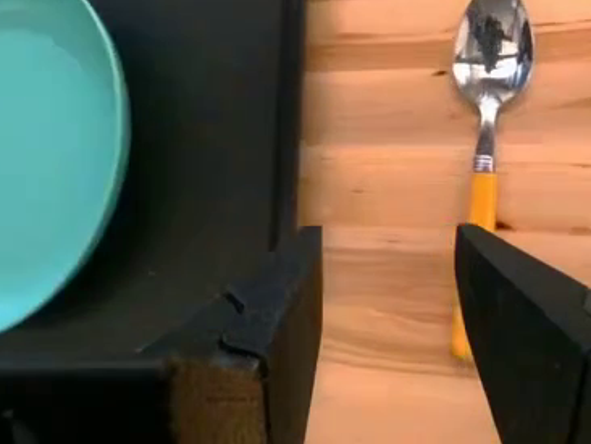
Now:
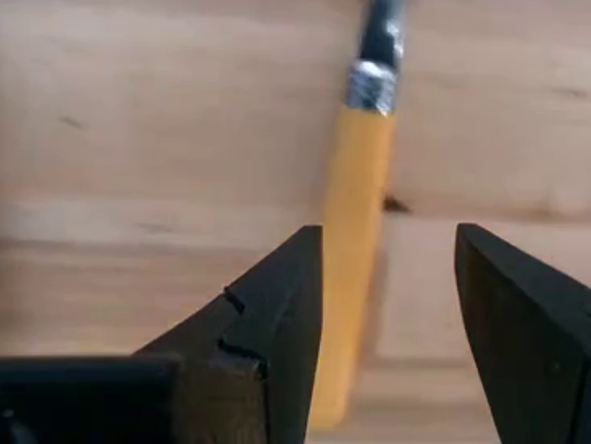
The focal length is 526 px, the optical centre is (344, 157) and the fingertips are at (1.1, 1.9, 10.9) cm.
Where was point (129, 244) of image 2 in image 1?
[378, 249]
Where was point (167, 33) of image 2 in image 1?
[398, 152]
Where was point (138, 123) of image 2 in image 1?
[385, 190]
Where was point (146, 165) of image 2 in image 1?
[387, 209]
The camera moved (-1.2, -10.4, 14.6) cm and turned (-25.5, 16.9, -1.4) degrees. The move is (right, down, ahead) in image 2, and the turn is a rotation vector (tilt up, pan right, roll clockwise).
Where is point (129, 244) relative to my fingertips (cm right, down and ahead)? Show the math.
Match in image 1: (378, 249)
Lens distortion: small
With the camera's turn undone = (378, 249) rotated by (25.5, -16.9, 1.4) degrees = (217, 7)
Shift in y = 7 - 244 = -237 px
Pixels from centre = 7 - 157 = -150 px
Depth = (focal length * move down - pixels from centre * move ahead) / shift = (526 * (-10.4) - (-150) * 14.6) / (-237) = (-5470.4 - (-2190)) / (-237) = -3280.4 / (-237) = 13.8 cm
Right of the camera = (x - centre x) * depth / focal length = (129 - 344) * 13.8 / 526 = -5.6 cm
Down from the camera = (y - centre y) * depth / focal length = (244 - 157) * 13.8 / 526 = 2.3 cm
Offset = (right, down, depth) - fingertips = (-5.6, 2.3, 13.8) - (1.1, 1.9, 10.9) = (-6.7, 0.4, 2.9) cm
If I closed now, would that point be between the fingertips? no
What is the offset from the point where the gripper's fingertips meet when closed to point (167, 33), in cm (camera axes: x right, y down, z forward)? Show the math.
Match in image 1: (398, 152)
Lens distortion: small
With the camera's turn undone = (398, 152) rotated by (25.5, -16.9, 1.4) degrees = (239, -104)
Shift in y = -104 - 33 = -137 px
Pixels from centre = -104 - 157 = -261 px
Depth = (focal length * move down - pixels from centre * move ahead) / shift = (526 * (-10.4) - (-261) * 14.6) / (-137) = (-5470.4 - (-3810.6)) / (-137) = -1659.8 / (-137) = 12.1 cm
Right of the camera = (x - centre x) * depth / focal length = (167 - 344) * 12.1 / 526 = -4.1 cm
Down from the camera = (y - centre y) * depth / focal length = (33 - 157) * 12.1 / 526 = -2.9 cm
Offset = (right, down, depth) - fingertips = (-4.1, -2.9, 12.1) - (1.1, 1.9, 10.9) = (-5.2, -4.8, 1.2) cm
If I closed now, would that point be between the fingertips? no
